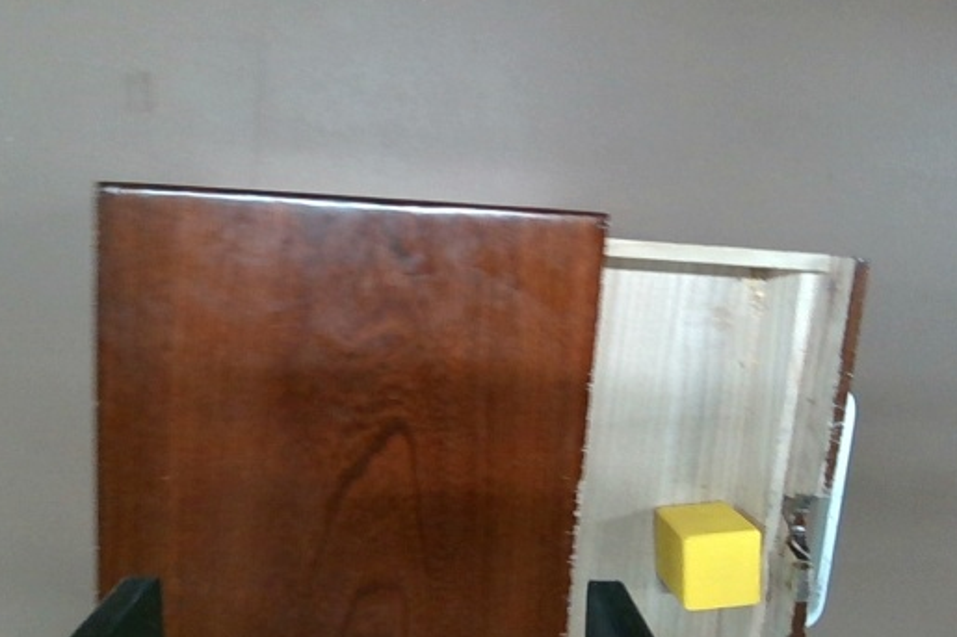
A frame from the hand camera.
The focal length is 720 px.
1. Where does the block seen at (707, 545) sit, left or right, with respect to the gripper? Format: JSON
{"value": "right"}
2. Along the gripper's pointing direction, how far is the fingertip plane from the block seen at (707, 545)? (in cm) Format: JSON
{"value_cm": 26.6}
